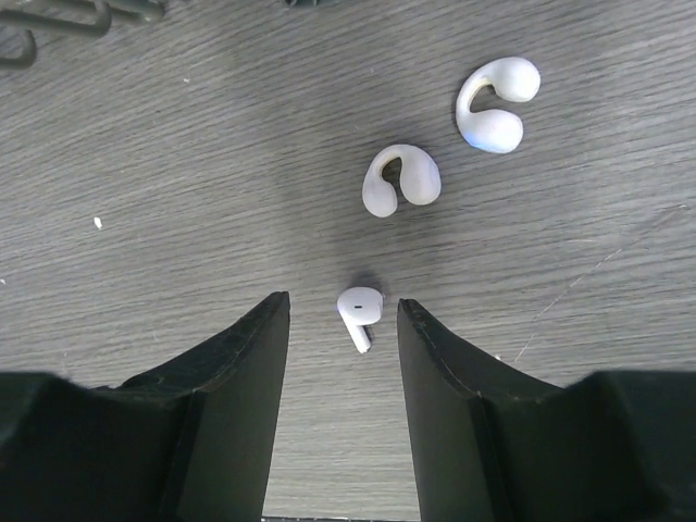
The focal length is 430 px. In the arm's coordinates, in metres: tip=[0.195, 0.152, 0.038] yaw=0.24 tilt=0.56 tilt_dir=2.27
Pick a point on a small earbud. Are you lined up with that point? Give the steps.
Small earbud: at (359, 303)
Where the gripper would land: (354, 290)
Offset right in the image ≈ 0.002 m
Offset up in the image ≈ -0.004 m
Image right, in the arm's axes = (cos(yaw), sin(yaw)) = (cos(0.24), sin(0.24)) = (0.971, 0.238)
Image up, in the arm's axes = (-sin(yaw), cos(yaw)) = (-0.238, 0.971)
Move = offset right * image right + offset up * image up = 0.002 * (0.971, 0.238) + (-0.004) * (-0.238, 0.971) = (0.003, -0.003) m
Target = tip + move = (0.195, 0.152) + (0.003, -0.003) = (0.198, 0.149) m
Distance to move = sqrt(0.003^2 + (-0.003)^2) = 0.004 m
Lined up (within 0.02 m)? 0.004 < 0.02, so yes
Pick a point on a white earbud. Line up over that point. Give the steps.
White earbud: at (494, 131)
Where the gripper would land: (354, 290)
Offset right in the image ≈ 0.044 m
Offset up in the image ≈ 0.061 m
Image right, in the arm's axes = (cos(yaw), sin(yaw)) = (cos(0.24), sin(0.24)) = (0.971, 0.238)
Image up, in the arm's axes = (-sin(yaw), cos(yaw)) = (-0.238, 0.971)
Move = offset right * image right + offset up * image up = 0.044 * (0.971, 0.238) + 0.061 * (-0.238, 0.971) = (0.028, 0.070) m
Target = tip + move = (0.195, 0.152) + (0.028, 0.070) = (0.223, 0.222) m
Distance to move = sqrt(0.028^2 + 0.070^2) = 0.075 m
Lined up to begin with (within 0.02 m)? 0.075 >= 0.02, so no
